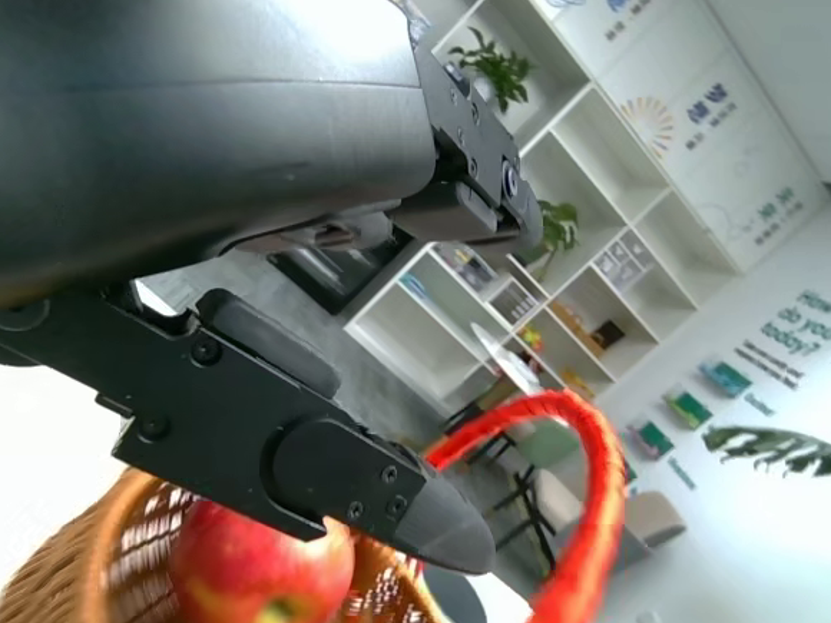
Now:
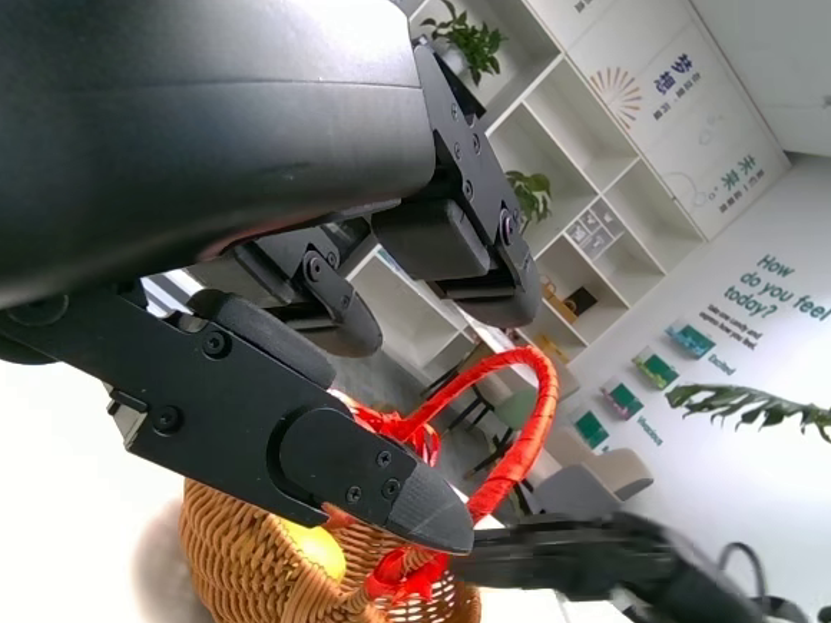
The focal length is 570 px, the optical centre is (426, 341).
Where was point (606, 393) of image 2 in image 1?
[634, 430]
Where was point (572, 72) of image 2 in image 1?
[602, 100]
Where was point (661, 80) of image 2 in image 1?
[694, 110]
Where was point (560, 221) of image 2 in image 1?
[588, 251]
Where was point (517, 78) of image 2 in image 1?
[546, 106]
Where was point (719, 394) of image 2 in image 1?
[763, 438]
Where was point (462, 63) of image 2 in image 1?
[489, 92]
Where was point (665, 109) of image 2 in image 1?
[698, 139]
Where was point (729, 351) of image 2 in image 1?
[768, 391]
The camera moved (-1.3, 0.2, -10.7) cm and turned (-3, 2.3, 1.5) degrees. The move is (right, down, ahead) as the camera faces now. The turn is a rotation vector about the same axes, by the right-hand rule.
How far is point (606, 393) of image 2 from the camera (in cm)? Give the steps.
Match in image 1: (634, 430)
Lens distortion: small
Without the rotation = (634, 430) rotated by (3, -2.3, -1.5) degrees = (609, 394)
Shift in x = 609 - 606 = 3 px, too small to triangulate
Estimated depth ≈ 359.6 cm
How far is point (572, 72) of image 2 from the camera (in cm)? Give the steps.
Match in image 1: (602, 100)
Lens distortion: small
Without the rotation = (602, 100) rotated by (3, -2.3, -1.5) degrees = (574, 63)
Shift in y = 63 - 72 = -9 px, too small to triangulate
Estimated depth ≈ 330.0 cm
